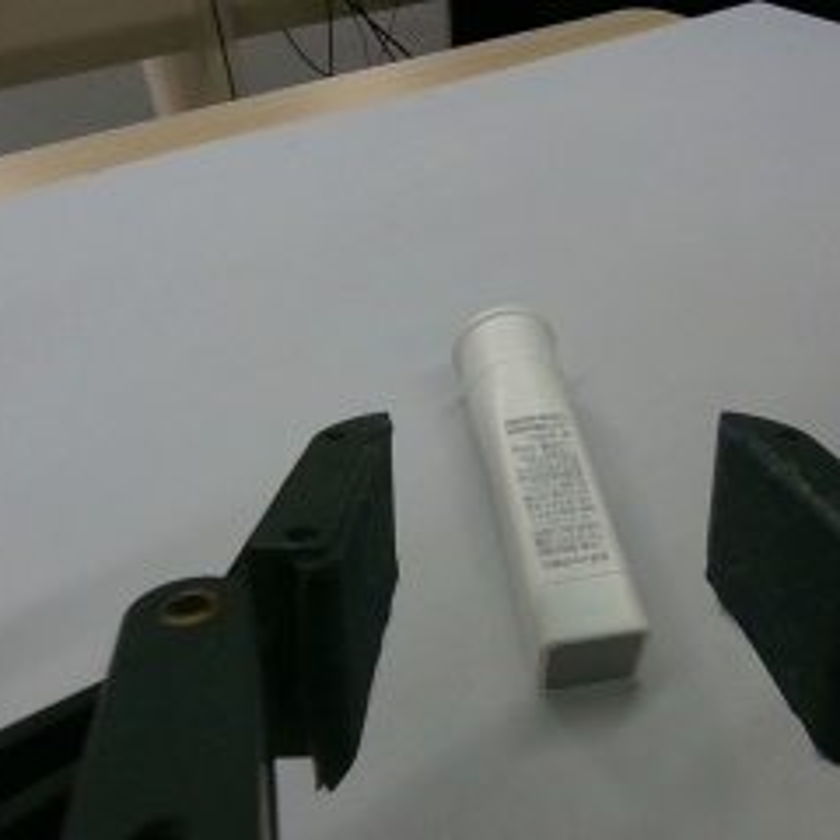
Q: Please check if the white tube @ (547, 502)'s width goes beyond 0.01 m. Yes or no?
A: Yes
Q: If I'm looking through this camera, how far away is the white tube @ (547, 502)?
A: Close to 15.0 cm.
